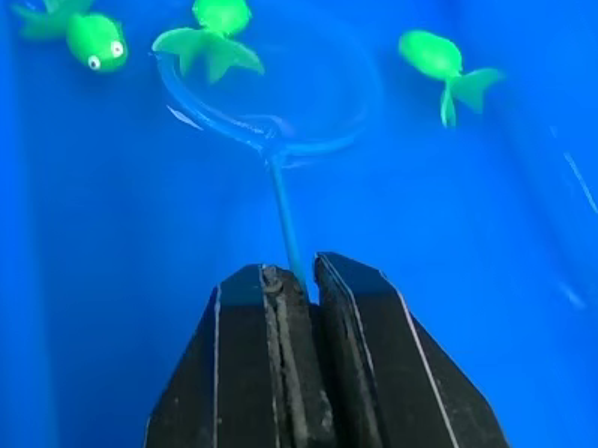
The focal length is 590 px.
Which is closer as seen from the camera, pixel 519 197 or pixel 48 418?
pixel 48 418

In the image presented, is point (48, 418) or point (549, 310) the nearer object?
point (48, 418)

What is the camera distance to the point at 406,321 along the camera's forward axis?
7.2 cm

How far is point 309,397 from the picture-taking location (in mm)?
63

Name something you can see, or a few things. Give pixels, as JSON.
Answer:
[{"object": "round blue-hooped net", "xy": [270, 90]}]

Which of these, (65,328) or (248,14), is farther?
(248,14)

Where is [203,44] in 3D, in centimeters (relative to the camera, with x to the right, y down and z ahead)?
(-2.9, -5.4, 17.7)

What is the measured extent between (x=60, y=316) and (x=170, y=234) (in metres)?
0.04

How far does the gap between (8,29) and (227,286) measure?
137 millimetres

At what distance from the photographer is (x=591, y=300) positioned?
188mm

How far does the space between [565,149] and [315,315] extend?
5.77 inches

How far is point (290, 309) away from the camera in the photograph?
0.08m

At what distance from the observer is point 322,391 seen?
0.213 feet

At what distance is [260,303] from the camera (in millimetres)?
76

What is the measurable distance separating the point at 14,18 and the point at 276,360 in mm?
157

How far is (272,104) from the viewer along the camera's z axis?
0.595 feet

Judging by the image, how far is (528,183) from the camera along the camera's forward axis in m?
0.20

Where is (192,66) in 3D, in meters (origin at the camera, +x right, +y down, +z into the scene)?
(-0.033, -0.048, 0.180)
